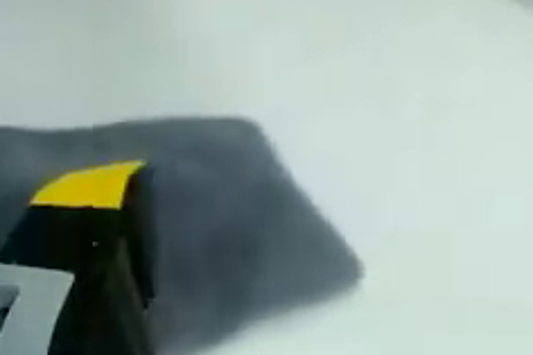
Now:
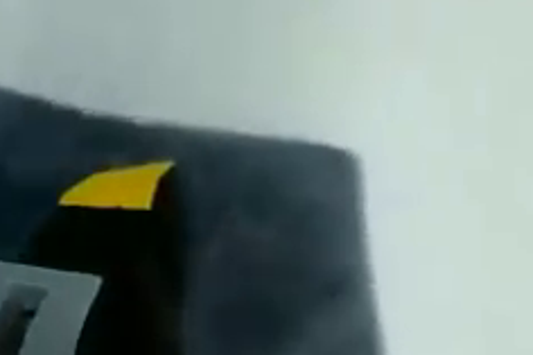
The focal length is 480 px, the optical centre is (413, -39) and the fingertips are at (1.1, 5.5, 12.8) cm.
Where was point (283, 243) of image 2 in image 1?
[241, 236]
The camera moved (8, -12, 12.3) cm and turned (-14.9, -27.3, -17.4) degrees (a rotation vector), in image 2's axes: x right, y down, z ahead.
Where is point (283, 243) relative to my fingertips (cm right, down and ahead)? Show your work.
Same point in image 1: (241, 236)
Lens distortion: too large to triangulate
Depth ≈ 25.0 cm
Right of the camera ≈ -8.0 cm
Down from the camera ≈ 17.3 cm
Offset = (right, down, depth) - fingertips = (-8.0, 17.3, 25.0) - (1.1, 5.5, 12.8) = (-9.1, 11.8, 12.2) cm
Would closing now pinch that exact spot? no
